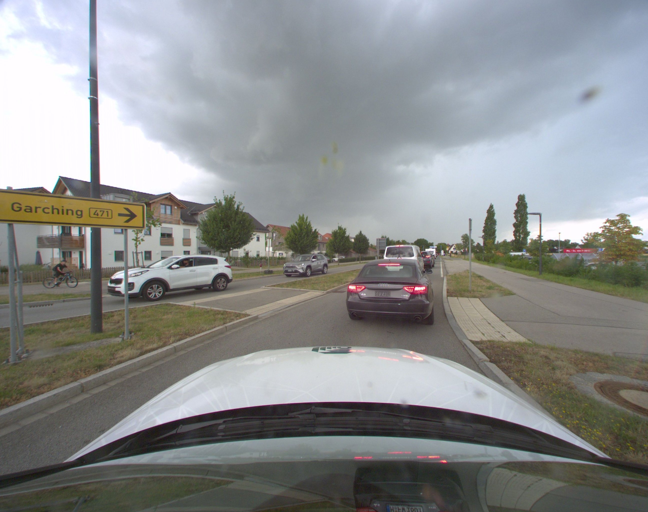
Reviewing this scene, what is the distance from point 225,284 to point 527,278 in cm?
1650

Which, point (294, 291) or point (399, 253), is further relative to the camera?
point (399, 253)

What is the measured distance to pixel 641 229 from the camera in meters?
16.4

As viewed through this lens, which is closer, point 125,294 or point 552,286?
point 125,294

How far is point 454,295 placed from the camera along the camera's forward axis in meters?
8.05

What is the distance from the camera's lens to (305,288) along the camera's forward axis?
10.4 m

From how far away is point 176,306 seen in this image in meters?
7.24

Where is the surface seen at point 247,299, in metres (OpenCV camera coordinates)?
(-2.77, 1.52, 8.27)

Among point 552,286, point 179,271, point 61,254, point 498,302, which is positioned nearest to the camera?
point 498,302

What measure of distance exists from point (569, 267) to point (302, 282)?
71.4 ft

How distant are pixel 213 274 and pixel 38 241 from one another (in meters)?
35.4

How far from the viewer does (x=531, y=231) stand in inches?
2537

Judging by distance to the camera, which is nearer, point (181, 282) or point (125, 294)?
point (125, 294)

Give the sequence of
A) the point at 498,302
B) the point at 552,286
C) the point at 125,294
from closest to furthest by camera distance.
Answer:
1. the point at 498,302
2. the point at 125,294
3. the point at 552,286

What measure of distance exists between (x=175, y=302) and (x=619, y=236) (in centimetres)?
2673

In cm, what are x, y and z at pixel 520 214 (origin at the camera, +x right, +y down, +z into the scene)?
(5288, -1084, 6680)

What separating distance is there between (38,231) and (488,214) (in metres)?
91.5

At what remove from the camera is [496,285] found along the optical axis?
33.8ft

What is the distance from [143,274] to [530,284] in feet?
51.7

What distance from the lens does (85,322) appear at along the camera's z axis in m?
5.44

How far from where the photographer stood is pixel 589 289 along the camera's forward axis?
9.58 m

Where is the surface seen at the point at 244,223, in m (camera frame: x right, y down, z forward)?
(-7.06, -2.54, 20.36)

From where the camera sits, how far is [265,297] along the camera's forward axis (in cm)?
868
